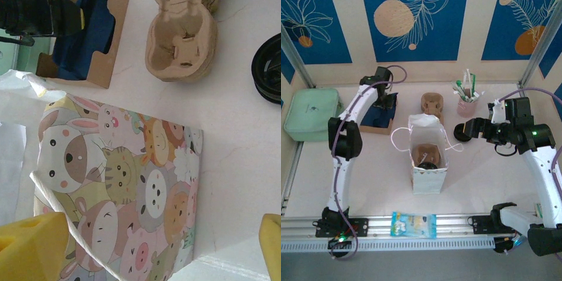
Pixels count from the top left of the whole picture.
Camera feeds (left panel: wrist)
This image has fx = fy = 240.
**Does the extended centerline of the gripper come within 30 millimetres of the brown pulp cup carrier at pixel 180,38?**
no

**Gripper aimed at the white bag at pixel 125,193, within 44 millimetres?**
no

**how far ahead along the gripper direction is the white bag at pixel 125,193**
101 millimetres

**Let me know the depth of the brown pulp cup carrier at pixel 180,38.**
380 millimetres

